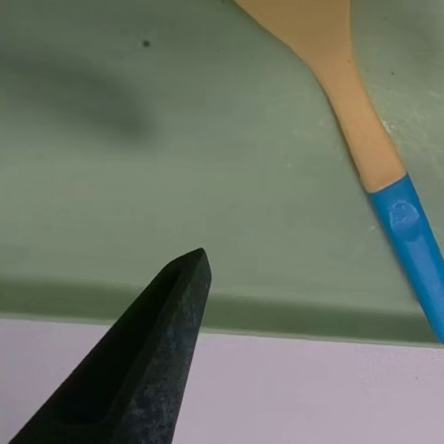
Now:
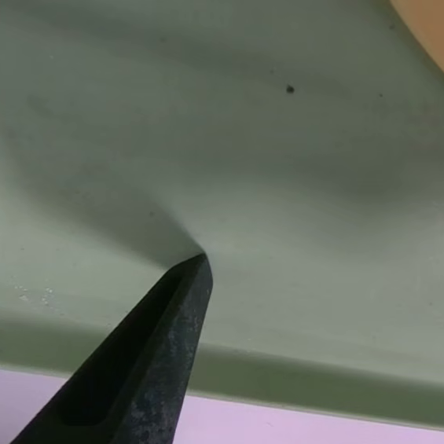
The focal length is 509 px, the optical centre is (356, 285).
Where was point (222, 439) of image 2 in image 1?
hidden
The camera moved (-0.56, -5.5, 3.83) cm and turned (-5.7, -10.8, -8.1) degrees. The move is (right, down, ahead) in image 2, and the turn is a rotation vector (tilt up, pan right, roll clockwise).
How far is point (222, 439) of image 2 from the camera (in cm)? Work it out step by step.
Same point in image 1: hidden, so can't triangulate
Depth ≈ 16.9 cm
